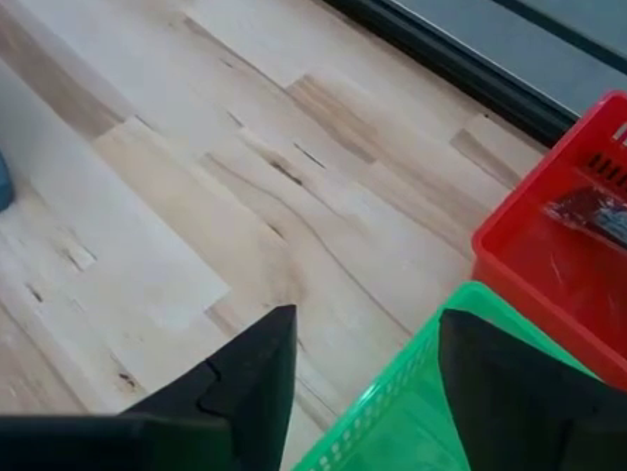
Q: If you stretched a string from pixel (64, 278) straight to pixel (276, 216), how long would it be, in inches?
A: 5.1 inches
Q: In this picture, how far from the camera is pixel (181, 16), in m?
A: 0.380 metres
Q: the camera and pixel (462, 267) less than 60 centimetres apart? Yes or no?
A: yes
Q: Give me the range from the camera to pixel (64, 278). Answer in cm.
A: 26.9 centimetres
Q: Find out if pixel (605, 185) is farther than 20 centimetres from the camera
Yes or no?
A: yes
